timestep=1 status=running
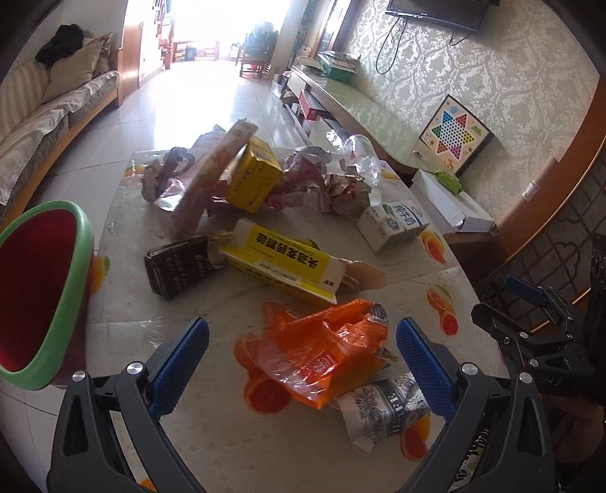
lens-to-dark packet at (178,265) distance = 18.0 centimeters
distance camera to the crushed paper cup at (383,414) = 13.9 centimeters
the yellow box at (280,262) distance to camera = 22.4 centimeters
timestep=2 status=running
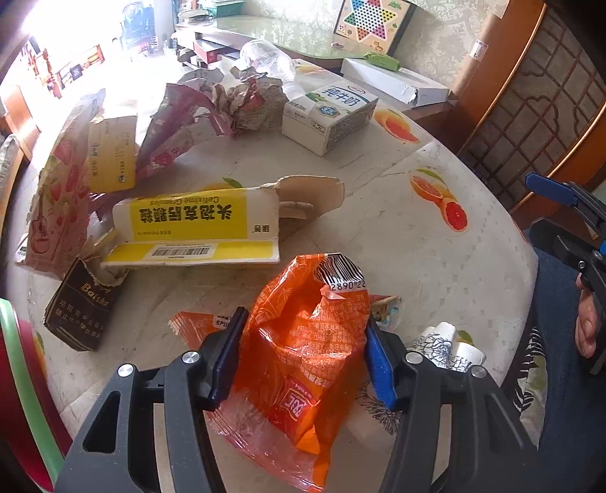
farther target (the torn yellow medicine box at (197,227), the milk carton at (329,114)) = the milk carton
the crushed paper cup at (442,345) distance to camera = 10.2 centimeters
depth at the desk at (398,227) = 18.2 centimeters
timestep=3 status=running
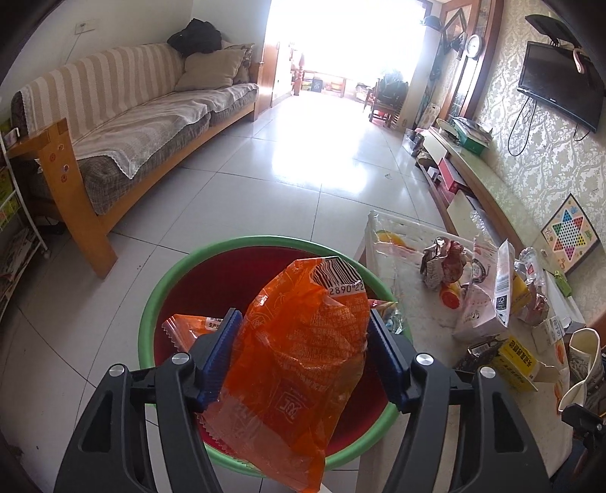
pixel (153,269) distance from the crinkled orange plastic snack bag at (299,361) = 83.4 centimeters
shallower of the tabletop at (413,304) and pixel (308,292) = pixel (308,292)
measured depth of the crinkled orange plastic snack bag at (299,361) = 8.6 centimeters
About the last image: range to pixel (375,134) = 223.9 centimeters
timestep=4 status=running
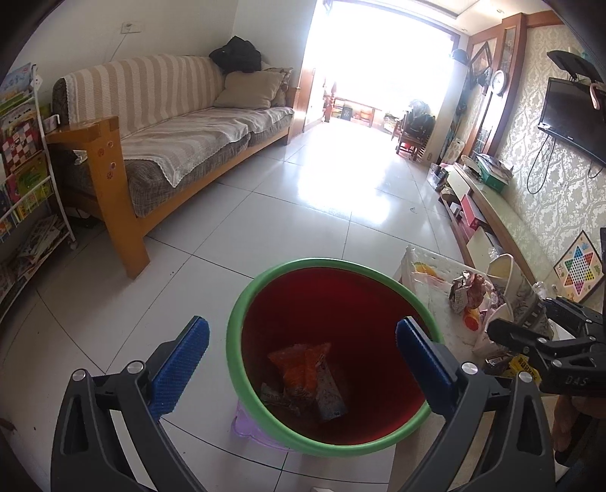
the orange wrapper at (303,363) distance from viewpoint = 34.8 centimeters
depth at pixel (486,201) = 104.5 centimeters
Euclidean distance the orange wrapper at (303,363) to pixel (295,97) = 214.8 centimeters
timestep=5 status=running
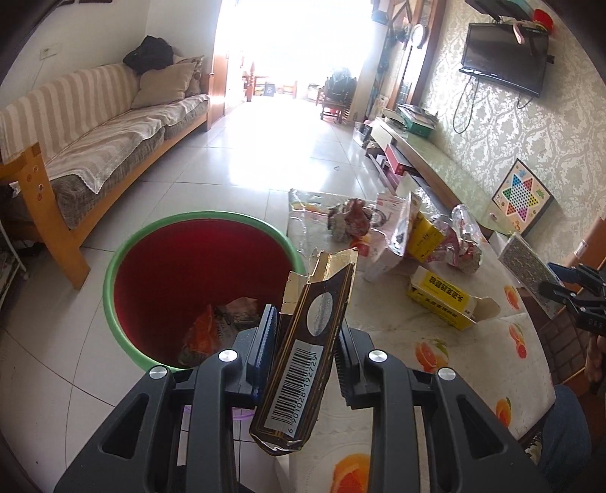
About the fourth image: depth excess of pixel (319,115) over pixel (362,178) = 132.5 centimeters
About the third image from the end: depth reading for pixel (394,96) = 232.1 centimeters
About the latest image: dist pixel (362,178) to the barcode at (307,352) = 170.9 centimeters
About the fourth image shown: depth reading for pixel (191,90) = 118.1 centimeters
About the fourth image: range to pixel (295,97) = 177.3 centimeters
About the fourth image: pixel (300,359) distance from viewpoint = 35.2 centimeters
